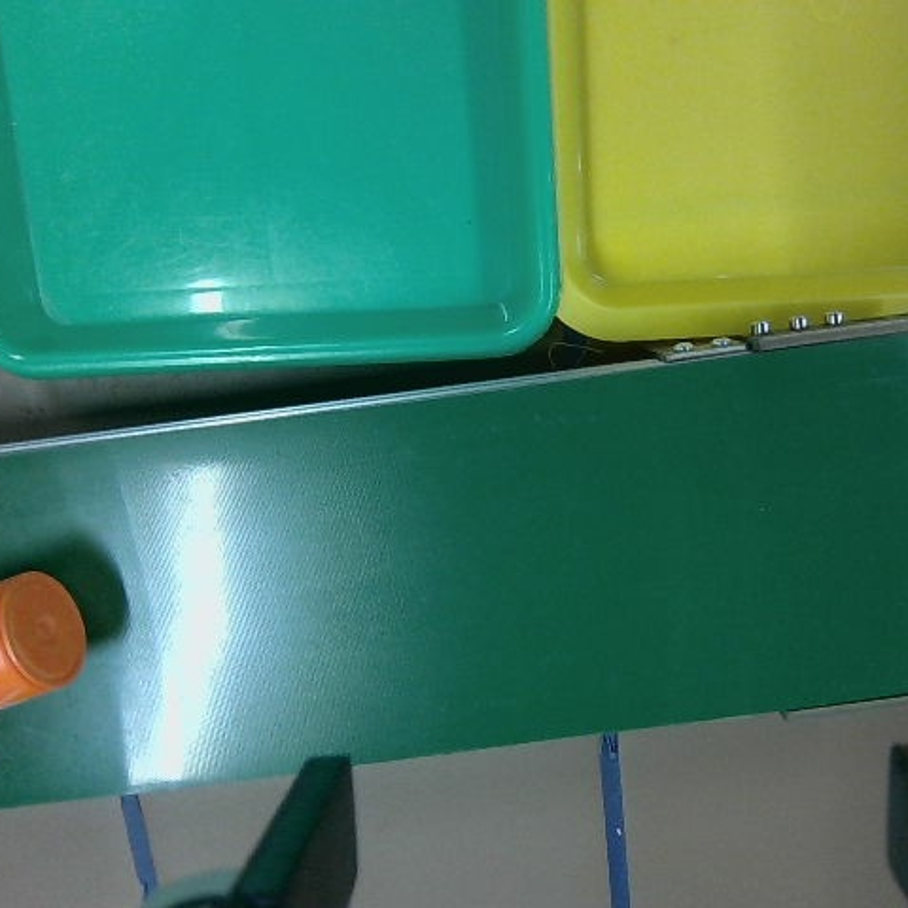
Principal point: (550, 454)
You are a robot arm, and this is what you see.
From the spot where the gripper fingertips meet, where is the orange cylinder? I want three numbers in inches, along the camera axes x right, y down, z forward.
[-8.3, 0.4, 6.6]
